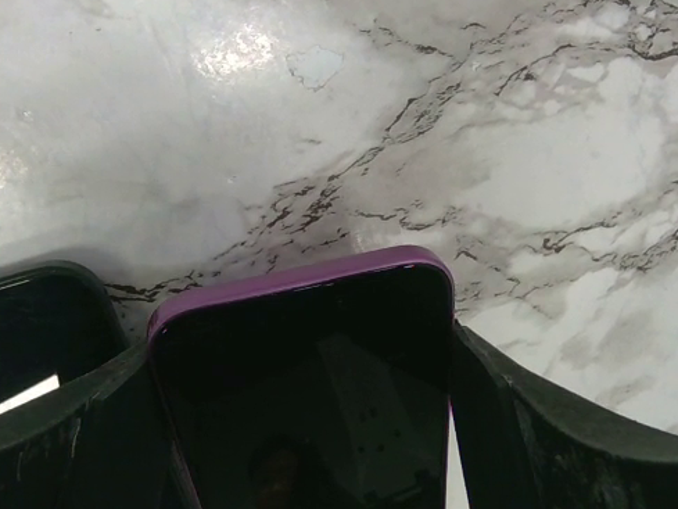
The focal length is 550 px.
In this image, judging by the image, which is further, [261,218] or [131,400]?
[261,218]

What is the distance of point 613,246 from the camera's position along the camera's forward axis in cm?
19.6

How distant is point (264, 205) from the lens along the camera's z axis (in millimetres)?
153

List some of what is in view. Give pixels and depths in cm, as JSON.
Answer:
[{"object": "phone", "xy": [305, 445], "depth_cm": 14.4}]

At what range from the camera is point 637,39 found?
0.179 meters

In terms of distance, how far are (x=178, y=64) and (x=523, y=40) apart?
10.2cm

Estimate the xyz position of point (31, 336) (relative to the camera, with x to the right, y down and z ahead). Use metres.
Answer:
(-0.076, 0.020, 0.132)

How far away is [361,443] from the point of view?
148 mm

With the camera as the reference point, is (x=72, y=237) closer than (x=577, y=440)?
No

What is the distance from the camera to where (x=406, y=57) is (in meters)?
0.155

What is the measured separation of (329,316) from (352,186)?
47 millimetres

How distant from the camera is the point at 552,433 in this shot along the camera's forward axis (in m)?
0.076

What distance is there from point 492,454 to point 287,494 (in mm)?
71

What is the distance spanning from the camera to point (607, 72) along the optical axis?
178mm

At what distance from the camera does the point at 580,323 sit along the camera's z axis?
0.656 ft

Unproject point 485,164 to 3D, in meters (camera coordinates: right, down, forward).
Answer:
(0.046, -0.028, 0.172)

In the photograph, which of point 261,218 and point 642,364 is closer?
point 261,218

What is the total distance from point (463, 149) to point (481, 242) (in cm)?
3.1
